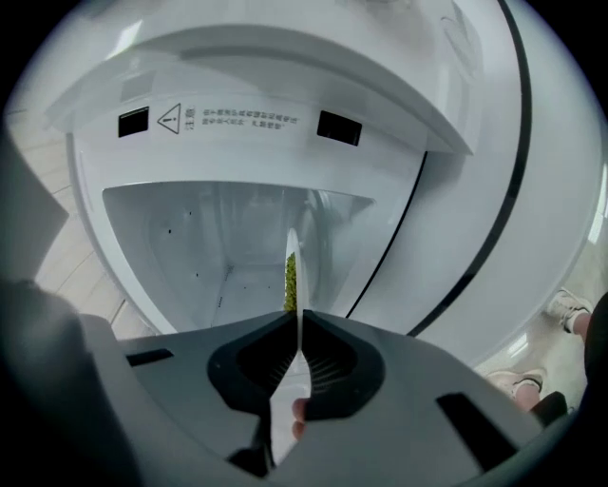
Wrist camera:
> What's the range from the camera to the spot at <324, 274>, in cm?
16.6 centimeters
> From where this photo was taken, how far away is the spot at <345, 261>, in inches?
5.3 inches
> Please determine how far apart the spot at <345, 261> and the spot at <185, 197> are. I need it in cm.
25.4 centimeters
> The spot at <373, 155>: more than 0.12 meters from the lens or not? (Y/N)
N
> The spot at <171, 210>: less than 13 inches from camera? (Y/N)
Y
